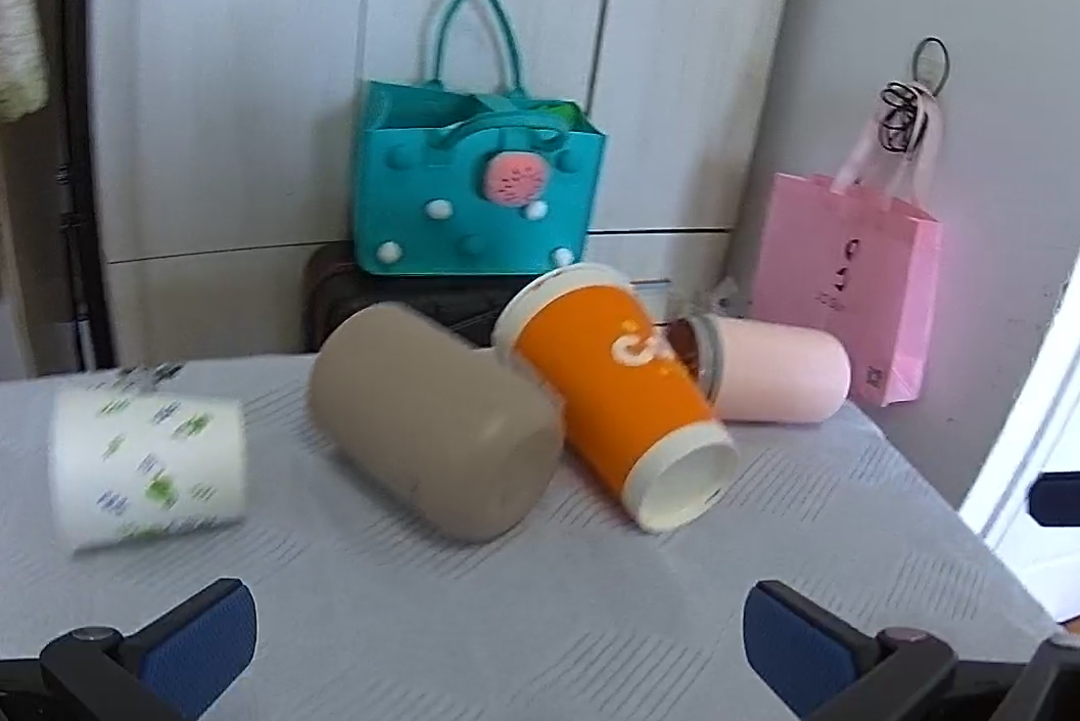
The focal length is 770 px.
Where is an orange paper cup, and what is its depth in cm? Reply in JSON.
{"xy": [644, 425], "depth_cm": 34.3}
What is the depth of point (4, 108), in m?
0.701
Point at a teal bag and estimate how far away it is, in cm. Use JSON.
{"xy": [468, 185], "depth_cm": 85.7}
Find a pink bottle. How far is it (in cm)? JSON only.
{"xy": [757, 370], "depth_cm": 42.5}
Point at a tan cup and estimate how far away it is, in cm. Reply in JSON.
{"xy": [462, 439], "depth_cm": 30.5}
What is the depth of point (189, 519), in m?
0.297
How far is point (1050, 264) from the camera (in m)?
0.712
